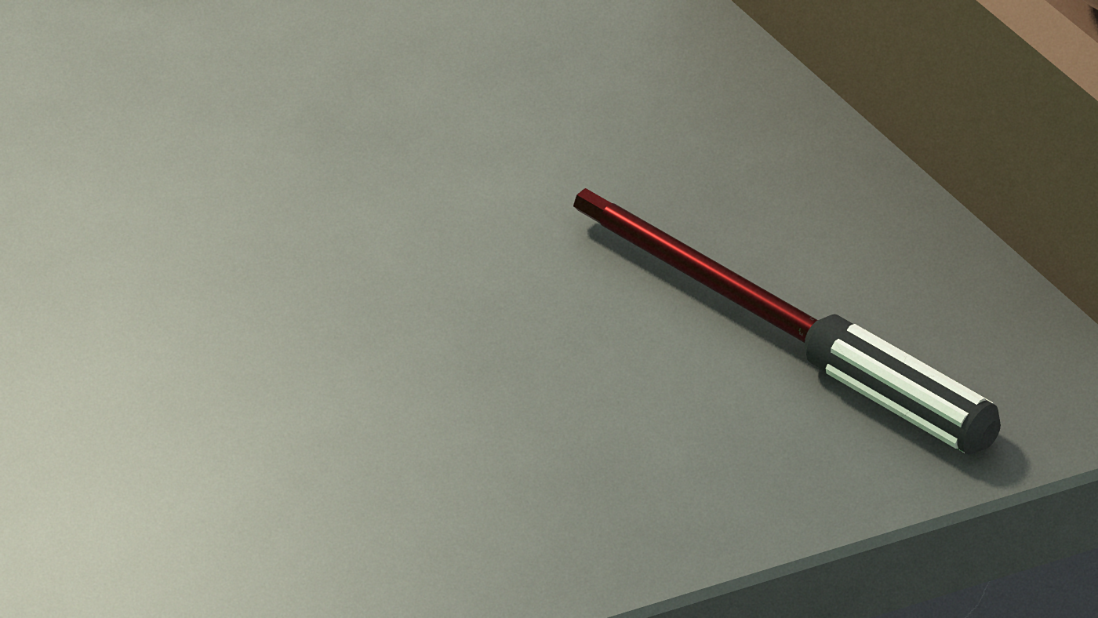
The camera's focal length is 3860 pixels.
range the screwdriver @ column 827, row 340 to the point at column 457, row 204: 12 centimetres
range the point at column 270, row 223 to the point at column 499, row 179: 6 centimetres
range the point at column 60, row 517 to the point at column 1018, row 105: 26 centimetres
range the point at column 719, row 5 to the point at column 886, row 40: 8 centimetres
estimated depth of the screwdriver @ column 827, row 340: 98 centimetres
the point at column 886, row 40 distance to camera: 103 centimetres
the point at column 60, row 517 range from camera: 98 centimetres
